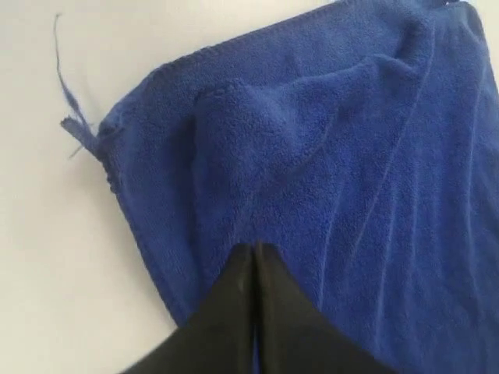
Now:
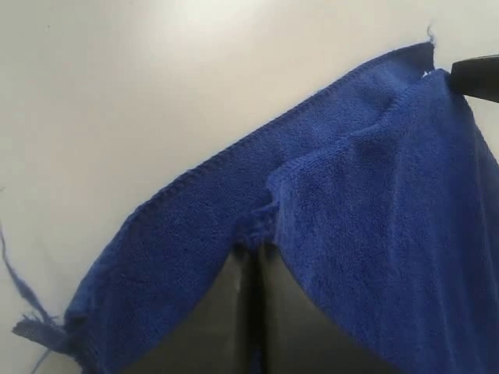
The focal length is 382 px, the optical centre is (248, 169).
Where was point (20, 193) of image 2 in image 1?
[69, 33]
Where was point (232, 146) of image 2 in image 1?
[249, 34]
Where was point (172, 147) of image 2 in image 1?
[197, 24]
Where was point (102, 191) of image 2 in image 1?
[134, 47]
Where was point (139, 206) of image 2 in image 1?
[163, 64]
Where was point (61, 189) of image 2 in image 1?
[101, 38]
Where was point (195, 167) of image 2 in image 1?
[214, 45]
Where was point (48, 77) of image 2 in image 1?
out of view
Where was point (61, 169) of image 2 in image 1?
[102, 21]
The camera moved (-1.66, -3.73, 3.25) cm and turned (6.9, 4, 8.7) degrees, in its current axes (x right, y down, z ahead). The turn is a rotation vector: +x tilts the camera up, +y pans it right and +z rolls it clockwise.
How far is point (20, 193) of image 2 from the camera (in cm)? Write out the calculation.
Same point in image 1: (69, 33)
Lens distortion: small
With the camera's turn undone = (69, 33) rotated by (-6.9, -4, -8.7) degrees = (26, 109)
Disparity in y = 109 - 193 = -84 px
Pixels from centre = 109 - 169 = -60 px
Depth = (focal length * move down - pixels from centre * move ahead) / disparity = (382 * (-3.73) - (-60) * 3.25) / (-84) = (-1424.86 - (-195)) / (-84) = -1229.86 / (-84) = 14.6 cm
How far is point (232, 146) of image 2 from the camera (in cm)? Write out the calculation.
Same point in image 1: (249, 34)
Lens distortion: small
With the camera's turn undone = (249, 34) rotated by (-6.9, -4, -8.7) degrees = (206, 87)
Disparity in y = 87 - 146 = -59 px
Pixels from centre = 87 - 169 = -82 px
Depth = (focal length * move down - pixels from centre * move ahead) / disparity = (382 * (-3.73) - (-82) * 3.25) / (-59) = (-1424.86 - (-266.5)) / (-59) = -1158.36 / (-59) = 19.6 cm
